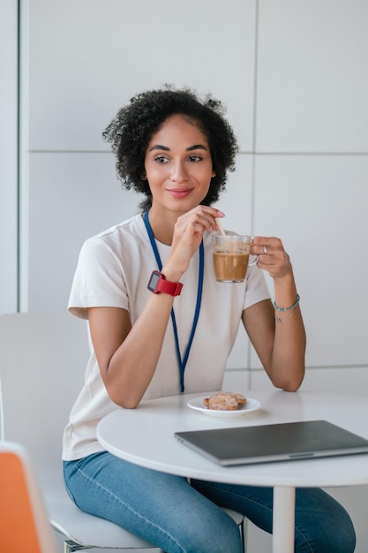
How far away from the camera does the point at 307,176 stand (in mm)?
2912

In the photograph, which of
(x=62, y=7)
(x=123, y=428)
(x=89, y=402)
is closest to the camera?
(x=123, y=428)

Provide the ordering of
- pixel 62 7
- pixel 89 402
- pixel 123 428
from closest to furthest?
1. pixel 123 428
2. pixel 89 402
3. pixel 62 7

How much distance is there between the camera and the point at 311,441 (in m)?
1.52

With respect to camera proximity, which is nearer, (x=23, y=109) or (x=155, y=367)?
(x=155, y=367)

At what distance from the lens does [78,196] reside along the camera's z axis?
2.72m

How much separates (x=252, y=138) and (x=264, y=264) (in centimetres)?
100

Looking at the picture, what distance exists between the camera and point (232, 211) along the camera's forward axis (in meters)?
2.86

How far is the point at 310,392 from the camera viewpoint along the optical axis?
2.08 metres

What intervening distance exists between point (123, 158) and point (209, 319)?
560 mm

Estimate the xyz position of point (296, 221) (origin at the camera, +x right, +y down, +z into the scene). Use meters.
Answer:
(0.42, -0.21, 2.91)

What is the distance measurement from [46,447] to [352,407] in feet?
2.86

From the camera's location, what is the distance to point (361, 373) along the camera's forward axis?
120 inches

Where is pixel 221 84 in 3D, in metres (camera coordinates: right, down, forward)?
(0.14, -0.70, 2.81)

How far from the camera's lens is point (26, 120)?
266 cm

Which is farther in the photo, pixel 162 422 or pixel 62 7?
pixel 62 7

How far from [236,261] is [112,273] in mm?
327

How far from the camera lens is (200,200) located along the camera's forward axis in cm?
221

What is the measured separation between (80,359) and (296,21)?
1496 mm

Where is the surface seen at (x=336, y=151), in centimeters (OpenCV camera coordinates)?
(58, -48, 294)

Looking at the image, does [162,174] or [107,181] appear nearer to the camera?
[162,174]

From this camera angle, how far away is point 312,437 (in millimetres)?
1545

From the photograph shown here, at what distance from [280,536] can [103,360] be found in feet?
1.91
